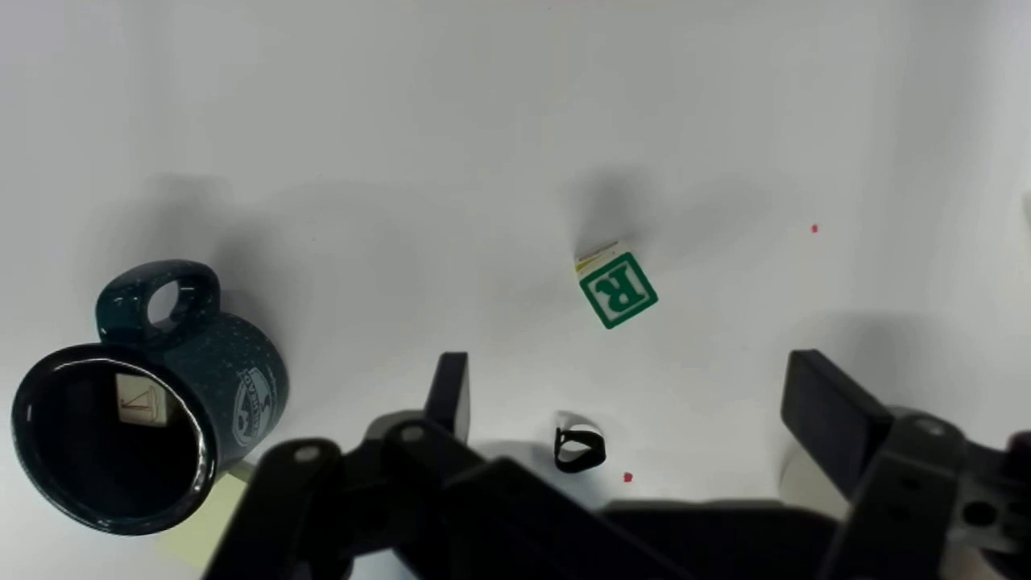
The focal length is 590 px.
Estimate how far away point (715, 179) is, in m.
0.33
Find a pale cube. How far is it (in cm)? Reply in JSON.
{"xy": [141, 400], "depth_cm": 34.6}
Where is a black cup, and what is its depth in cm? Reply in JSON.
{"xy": [238, 362], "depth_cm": 33.8}
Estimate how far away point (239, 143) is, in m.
0.35
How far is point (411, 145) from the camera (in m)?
0.34
